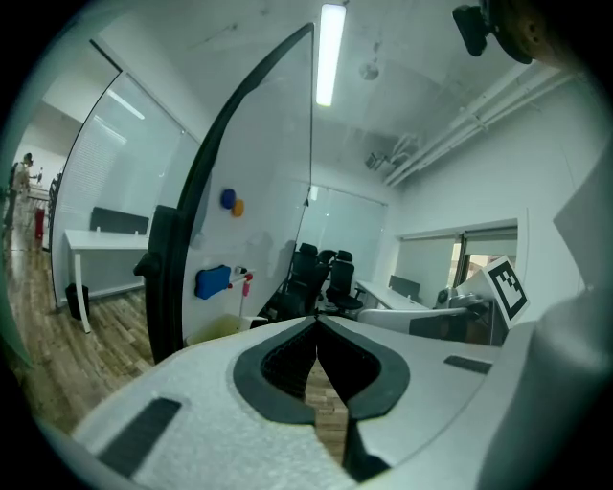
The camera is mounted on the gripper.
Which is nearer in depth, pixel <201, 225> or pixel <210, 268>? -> pixel <201, 225>
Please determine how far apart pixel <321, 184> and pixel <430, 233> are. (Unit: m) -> 2.13
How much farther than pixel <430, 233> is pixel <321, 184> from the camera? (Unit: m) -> 0.86
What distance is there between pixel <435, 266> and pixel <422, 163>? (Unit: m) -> 1.60
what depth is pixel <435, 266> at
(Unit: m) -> 1.77
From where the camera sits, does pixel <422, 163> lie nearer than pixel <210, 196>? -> No
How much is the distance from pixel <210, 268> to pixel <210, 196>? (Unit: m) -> 0.11
